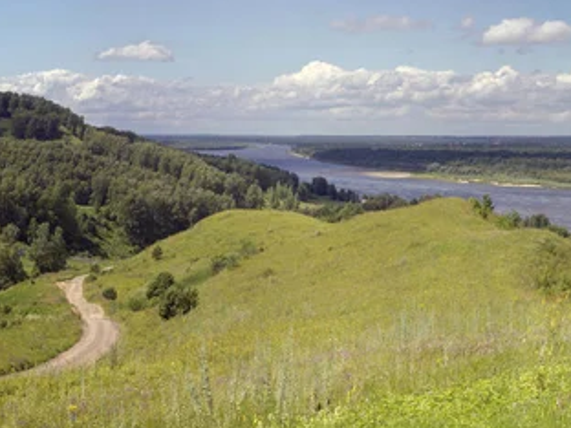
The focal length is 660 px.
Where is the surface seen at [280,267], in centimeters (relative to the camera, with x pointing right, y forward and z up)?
(-28, 5165, -425)

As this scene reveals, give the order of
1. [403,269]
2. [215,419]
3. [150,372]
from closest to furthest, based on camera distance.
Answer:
[215,419] < [150,372] < [403,269]

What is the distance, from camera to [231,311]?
129 feet

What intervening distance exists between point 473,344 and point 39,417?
678 centimetres

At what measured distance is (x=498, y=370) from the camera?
342 inches

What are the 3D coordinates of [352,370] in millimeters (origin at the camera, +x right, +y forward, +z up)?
(1069, 10337, -2487)

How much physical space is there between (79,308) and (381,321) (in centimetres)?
6110

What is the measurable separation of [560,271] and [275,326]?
41.2ft

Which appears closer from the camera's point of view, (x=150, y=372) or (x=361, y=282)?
(x=150, y=372)

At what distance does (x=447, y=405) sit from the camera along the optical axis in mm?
7077

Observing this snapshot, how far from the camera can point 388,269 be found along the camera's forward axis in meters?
36.4

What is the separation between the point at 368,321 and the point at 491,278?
813 cm

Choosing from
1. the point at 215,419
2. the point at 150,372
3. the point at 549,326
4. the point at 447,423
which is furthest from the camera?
the point at 150,372

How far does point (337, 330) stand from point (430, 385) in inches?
426

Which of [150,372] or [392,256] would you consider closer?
[150,372]

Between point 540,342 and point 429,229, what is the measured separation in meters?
33.6

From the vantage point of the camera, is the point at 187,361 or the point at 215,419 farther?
the point at 187,361

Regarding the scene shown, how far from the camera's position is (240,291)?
47.4 meters

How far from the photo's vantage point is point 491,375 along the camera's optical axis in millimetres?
8526

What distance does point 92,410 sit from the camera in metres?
10.2

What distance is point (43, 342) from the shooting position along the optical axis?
5493cm

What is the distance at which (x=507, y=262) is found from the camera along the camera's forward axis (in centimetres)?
2835

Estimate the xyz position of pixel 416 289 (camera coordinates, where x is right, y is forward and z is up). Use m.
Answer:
(5.80, 28.54, -3.37)
